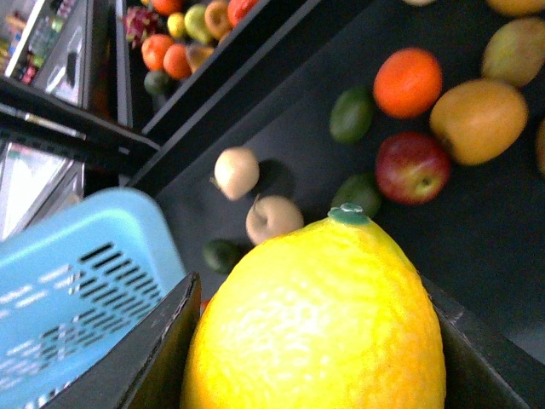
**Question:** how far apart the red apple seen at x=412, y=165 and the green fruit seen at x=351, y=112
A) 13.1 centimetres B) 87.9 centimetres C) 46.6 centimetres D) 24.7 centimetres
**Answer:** A) 13.1 centimetres

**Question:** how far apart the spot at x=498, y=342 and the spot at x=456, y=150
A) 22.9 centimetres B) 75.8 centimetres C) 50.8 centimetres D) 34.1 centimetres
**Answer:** D) 34.1 centimetres

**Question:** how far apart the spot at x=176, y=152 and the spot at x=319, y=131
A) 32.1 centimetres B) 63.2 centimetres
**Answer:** A) 32.1 centimetres

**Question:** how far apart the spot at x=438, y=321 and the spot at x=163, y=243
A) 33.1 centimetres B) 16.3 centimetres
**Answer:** B) 16.3 centimetres

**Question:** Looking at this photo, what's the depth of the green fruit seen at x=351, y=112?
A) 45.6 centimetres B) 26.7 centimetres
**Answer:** A) 45.6 centimetres

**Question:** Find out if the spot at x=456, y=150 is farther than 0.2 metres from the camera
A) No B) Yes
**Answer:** B) Yes

